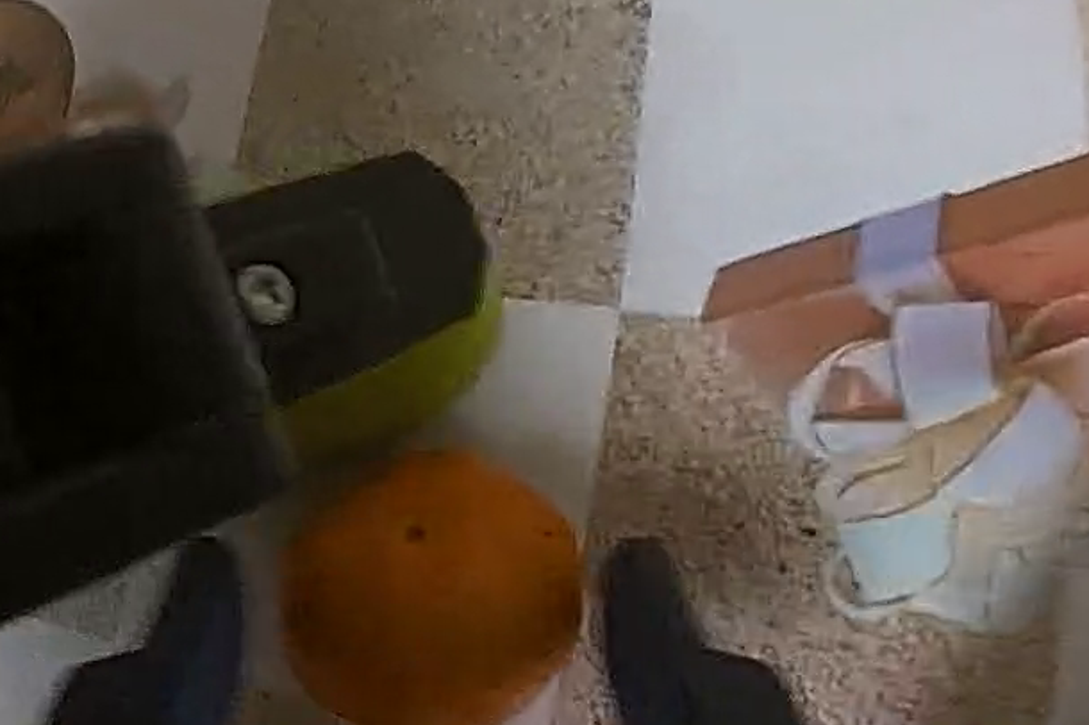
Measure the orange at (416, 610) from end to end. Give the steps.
Actual size ~ 3.6 cm
Endpoints: (323, 704), (536, 491)
Size in pixels = sqrt((536 - 323)**2 + (704 - 491)**2) = 301 px
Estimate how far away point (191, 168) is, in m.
0.181
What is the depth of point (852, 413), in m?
0.138
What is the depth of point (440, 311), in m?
0.119
